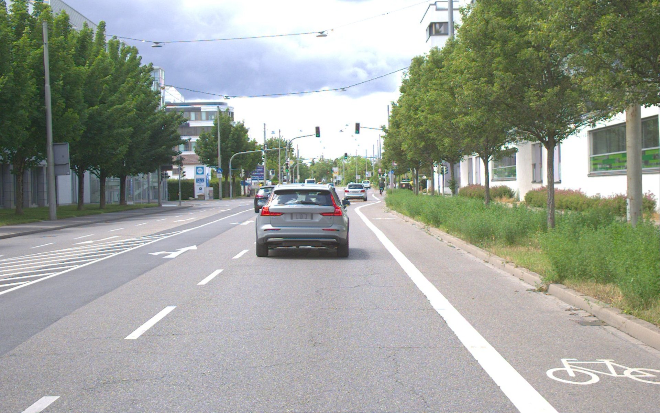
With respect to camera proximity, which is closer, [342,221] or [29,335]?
[29,335]

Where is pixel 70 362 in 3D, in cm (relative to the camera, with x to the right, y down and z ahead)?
(-216, 133, 989)

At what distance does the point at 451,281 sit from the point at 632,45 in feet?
16.3

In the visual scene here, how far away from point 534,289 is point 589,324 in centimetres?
370

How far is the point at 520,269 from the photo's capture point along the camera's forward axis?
1965 cm

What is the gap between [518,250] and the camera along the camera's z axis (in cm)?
2145

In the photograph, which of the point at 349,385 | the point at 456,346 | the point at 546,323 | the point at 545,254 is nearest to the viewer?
the point at 349,385

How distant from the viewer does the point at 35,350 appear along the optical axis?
10.7 metres

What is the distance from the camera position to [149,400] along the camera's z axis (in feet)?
26.6

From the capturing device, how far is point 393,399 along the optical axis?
27.2ft

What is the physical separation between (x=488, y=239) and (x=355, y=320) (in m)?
13.9

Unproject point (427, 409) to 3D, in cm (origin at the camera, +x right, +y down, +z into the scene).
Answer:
(66, 137, 783)

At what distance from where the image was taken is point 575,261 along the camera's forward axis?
16053 millimetres

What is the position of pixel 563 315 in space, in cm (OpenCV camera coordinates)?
(267, 127, 1336)

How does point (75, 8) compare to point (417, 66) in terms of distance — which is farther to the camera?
point (75, 8)

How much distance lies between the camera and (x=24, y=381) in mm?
8887

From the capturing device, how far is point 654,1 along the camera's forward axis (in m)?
14.8

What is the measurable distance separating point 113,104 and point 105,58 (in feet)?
11.0

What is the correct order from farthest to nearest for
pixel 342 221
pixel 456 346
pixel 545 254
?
pixel 342 221
pixel 545 254
pixel 456 346

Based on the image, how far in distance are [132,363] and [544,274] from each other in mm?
9307

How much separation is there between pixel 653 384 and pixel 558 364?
44.0 inches

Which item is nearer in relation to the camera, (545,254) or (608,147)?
(545,254)

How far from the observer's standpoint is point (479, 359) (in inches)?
394
